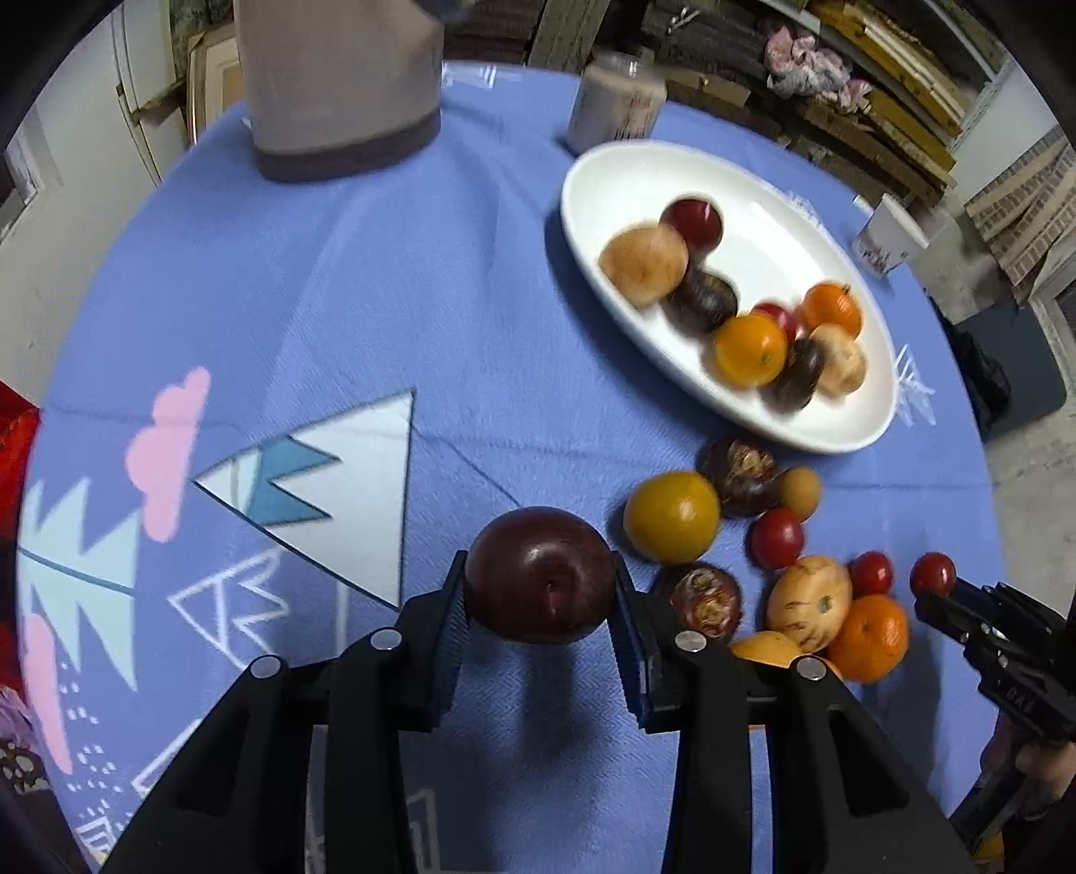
Q1. Suppose you stand behind the camera facing the same way. Which shoulder, left or right, is the white oval plate at (774, 208) closer to?
A1. Right.

Q2. Say someone nudges the white oval plate at (774, 208) straight away from the middle of the picture. Would it slide right or left?
A2. Right.

Q3. If the yellow fruit at (671, 516) and the dark purple plum at (542, 574) were slid sideways until both sat on one line of sight from the camera, which would block the view of the other, the yellow fruit at (671, 516) or the dark purple plum at (542, 574)?
A3. The dark purple plum.

Q4. If the only one of the dark purple plum at (542, 574) and the yellow fruit at (671, 516) left unmoved is the one nearest the lens, is the yellow fruit at (671, 516) left unmoved?
A4. No.

